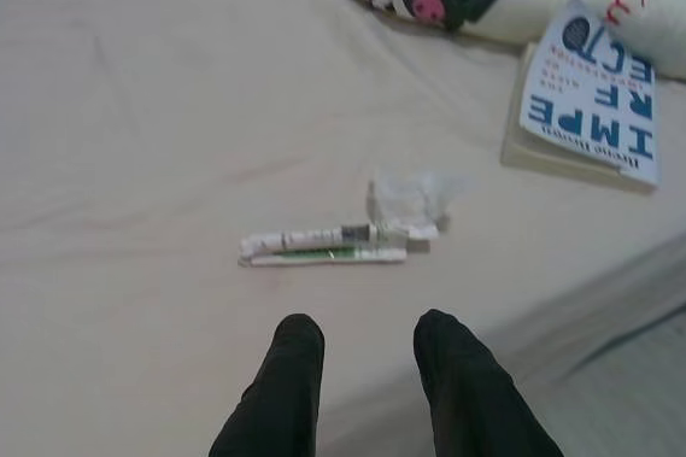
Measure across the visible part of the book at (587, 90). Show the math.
Physical span ≈ 14.9 cm
Edge pixels: (518, 77), (654, 104)
Span in the image = √((654 - 518)² + (104 - 77)²) = 139 px
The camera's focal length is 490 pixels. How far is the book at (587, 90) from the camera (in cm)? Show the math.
Distance from the camera = focal length × physical span / span in the image = 490 × 14.9 / 139 = 52.5 cm
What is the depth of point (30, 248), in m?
0.451
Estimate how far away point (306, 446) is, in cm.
6.9
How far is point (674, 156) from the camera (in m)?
0.494
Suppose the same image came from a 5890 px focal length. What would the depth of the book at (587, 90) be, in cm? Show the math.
Distance from the camera = focal length × physical span / span in the image = 5890 × 14.9 / 139 = 631.4 cm
